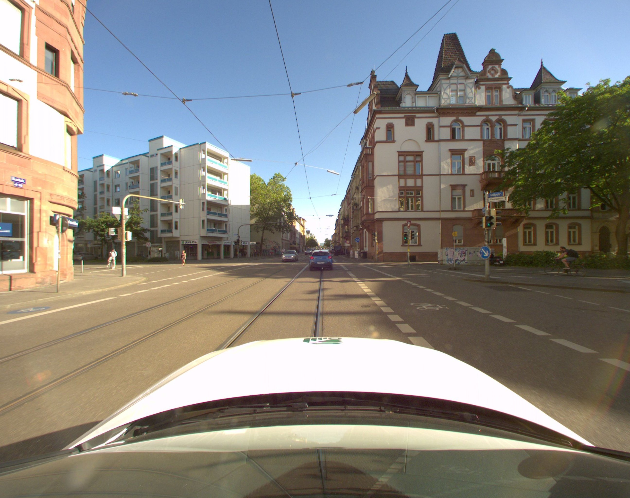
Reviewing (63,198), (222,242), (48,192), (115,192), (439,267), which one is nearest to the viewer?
(48,192)

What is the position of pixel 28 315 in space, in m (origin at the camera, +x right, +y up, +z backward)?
(-7.13, -1.63, -5.77)

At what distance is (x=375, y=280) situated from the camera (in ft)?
36.1

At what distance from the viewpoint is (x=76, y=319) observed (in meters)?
5.37

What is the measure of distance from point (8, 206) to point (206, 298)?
8553mm

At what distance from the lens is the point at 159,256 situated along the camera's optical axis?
35.8 metres

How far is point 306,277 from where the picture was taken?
41.9 ft

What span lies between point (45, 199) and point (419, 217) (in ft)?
91.2

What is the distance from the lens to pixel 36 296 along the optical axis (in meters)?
7.64

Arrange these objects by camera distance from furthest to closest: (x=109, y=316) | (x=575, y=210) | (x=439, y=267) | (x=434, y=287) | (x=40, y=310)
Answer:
(x=575, y=210) > (x=439, y=267) > (x=434, y=287) > (x=40, y=310) > (x=109, y=316)

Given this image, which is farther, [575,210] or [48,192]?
[575,210]

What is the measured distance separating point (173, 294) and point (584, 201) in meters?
39.2

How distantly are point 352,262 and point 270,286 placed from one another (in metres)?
18.6

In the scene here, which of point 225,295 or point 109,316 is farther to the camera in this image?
point 225,295

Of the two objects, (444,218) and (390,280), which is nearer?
(390,280)

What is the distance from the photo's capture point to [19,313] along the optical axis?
5894 mm

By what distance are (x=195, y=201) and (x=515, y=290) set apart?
4018 centimetres

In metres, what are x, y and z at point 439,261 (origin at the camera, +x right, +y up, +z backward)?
(11.64, -1.30, -22.80)

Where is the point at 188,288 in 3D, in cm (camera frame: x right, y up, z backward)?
(-544, -165, -976)

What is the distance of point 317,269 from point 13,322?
14.2 meters

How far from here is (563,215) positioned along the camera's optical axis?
1025 inches

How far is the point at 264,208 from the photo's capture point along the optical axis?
5142cm

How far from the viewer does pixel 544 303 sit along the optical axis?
6.46 meters
